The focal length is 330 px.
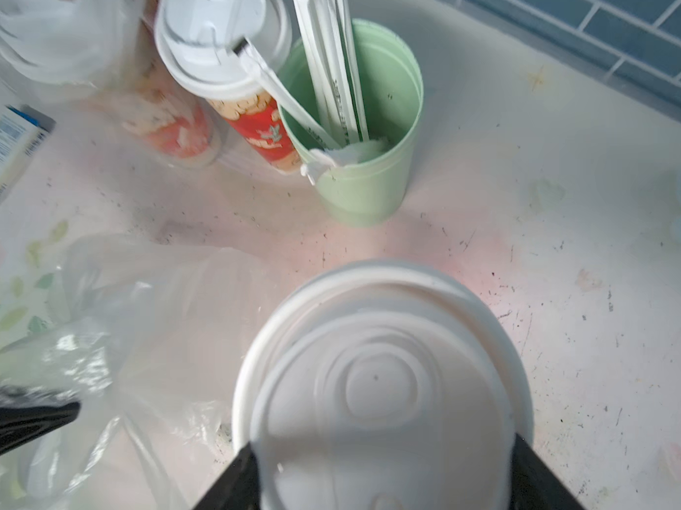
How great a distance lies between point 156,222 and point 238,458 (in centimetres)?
38.1

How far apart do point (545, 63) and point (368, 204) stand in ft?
1.01

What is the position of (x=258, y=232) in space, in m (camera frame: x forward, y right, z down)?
(0.395, -0.091, -0.024)

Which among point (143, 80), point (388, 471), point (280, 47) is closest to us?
point (388, 471)

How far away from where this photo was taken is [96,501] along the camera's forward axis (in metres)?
0.36

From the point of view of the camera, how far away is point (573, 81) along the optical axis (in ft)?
1.27

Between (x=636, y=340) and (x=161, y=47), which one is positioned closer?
(x=161, y=47)

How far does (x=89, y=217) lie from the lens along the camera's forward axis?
41.7cm

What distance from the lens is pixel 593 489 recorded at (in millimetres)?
316

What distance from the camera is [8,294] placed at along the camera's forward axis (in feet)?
1.35

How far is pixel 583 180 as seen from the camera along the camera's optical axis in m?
0.37

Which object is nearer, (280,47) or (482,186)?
(280,47)

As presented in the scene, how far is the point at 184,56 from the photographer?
0.23 metres

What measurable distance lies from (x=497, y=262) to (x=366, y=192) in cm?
18.8

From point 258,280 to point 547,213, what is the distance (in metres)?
0.34

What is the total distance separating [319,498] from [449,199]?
1.141 feet

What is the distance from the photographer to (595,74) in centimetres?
39.2

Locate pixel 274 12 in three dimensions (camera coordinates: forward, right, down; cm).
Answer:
(23.2, -4.3, -15.4)

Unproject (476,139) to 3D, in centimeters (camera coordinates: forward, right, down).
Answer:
(38.7, 16.7, -13.1)

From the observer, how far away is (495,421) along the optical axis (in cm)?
7.8

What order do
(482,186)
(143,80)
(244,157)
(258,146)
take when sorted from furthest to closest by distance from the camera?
1. (244,157)
2. (482,186)
3. (258,146)
4. (143,80)

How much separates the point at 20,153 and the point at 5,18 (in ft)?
0.80

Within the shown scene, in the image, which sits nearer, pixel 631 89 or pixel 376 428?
pixel 376 428
